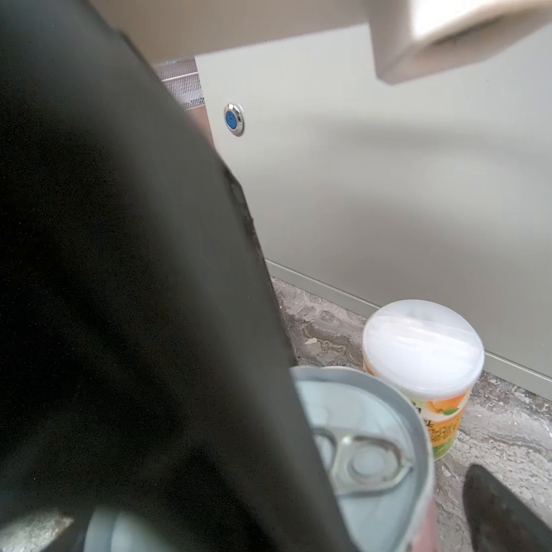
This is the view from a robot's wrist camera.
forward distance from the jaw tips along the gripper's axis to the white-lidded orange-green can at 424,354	10.7 cm
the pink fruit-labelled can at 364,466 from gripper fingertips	4.5 cm
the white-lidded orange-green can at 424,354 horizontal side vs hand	right
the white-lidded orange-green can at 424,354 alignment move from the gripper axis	7.8 cm right; 3.8 cm down
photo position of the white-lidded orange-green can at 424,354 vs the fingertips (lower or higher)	higher
